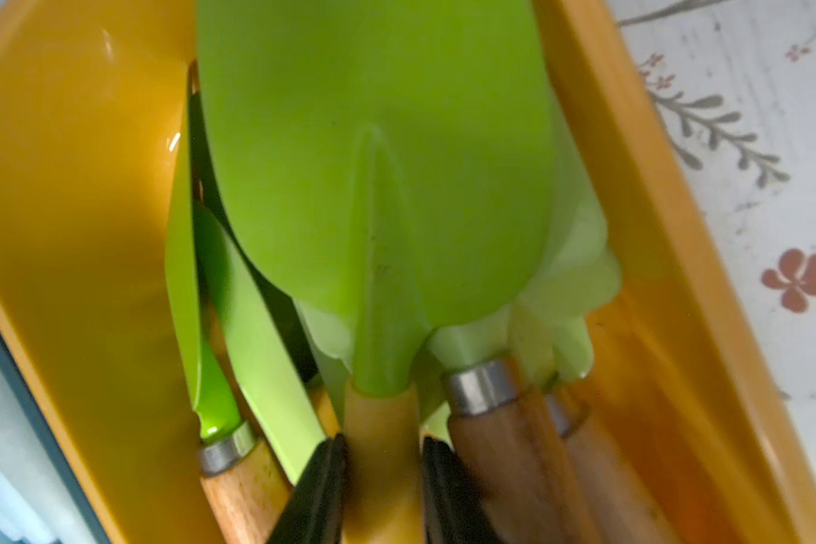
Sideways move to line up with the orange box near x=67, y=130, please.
0.098 meters left
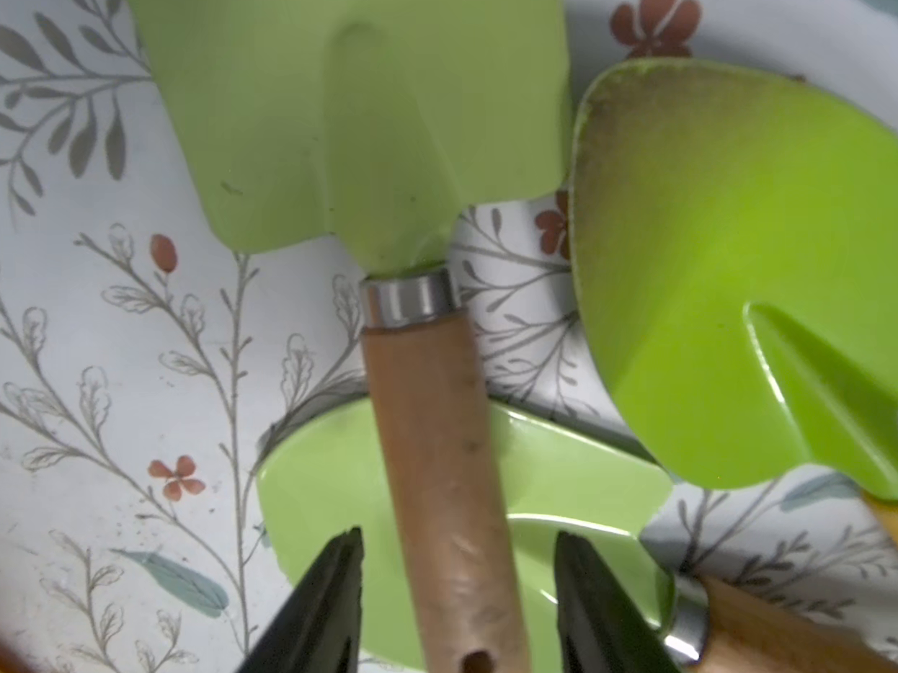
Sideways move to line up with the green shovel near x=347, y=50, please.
0.021 meters left
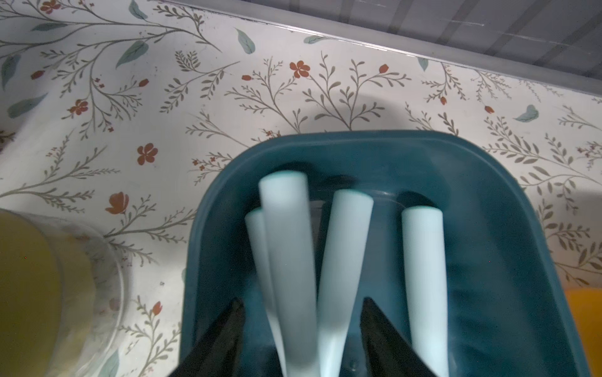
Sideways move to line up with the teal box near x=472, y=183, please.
0.096 meters right
